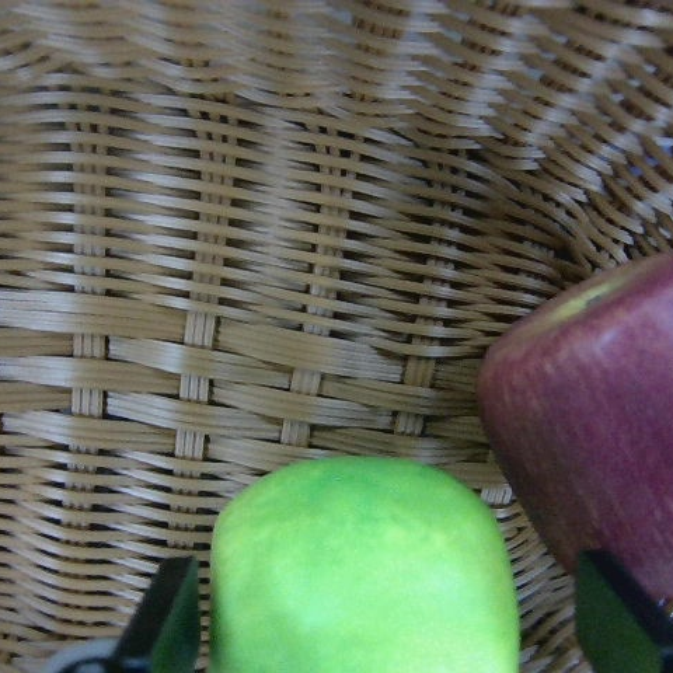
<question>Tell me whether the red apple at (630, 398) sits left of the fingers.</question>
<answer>no</answer>
